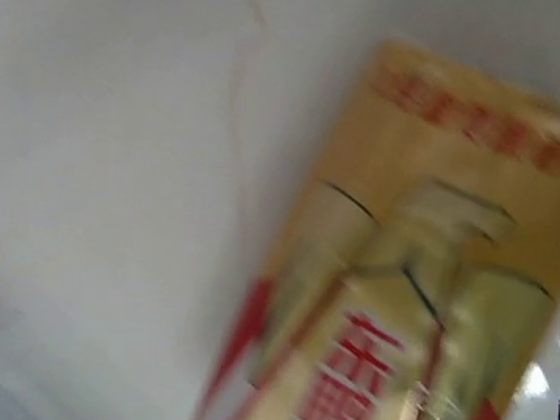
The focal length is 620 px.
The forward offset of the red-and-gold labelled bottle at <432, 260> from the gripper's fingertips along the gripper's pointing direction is 0.045 m.
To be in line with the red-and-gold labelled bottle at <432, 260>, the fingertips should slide 0.038 m right.
